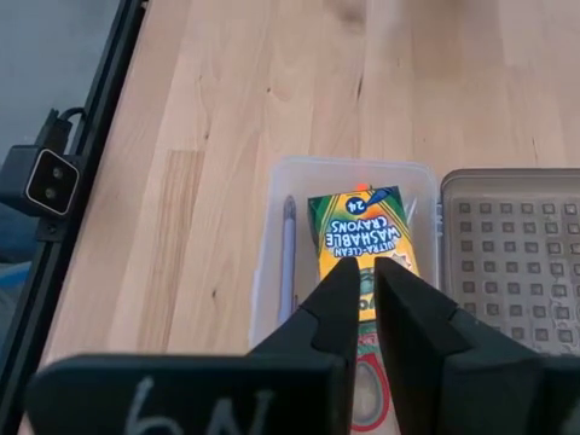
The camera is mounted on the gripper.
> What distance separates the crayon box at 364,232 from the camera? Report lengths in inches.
11.2 inches.
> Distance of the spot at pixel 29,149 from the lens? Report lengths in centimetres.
31.7 centimetres.
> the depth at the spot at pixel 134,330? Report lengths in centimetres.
31.9 centimetres.
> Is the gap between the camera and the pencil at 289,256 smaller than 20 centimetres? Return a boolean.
False
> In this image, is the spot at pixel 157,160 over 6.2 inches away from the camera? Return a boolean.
True
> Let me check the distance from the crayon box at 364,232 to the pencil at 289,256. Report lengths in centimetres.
7.3 centimetres.
